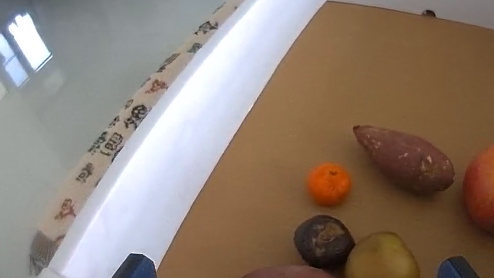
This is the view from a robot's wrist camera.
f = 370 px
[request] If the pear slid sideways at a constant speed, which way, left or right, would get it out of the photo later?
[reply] Left.
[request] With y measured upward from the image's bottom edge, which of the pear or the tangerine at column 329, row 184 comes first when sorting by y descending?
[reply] The tangerine.
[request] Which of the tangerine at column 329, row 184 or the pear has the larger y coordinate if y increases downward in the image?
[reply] The pear.
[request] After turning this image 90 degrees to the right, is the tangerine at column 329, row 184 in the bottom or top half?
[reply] Bottom.
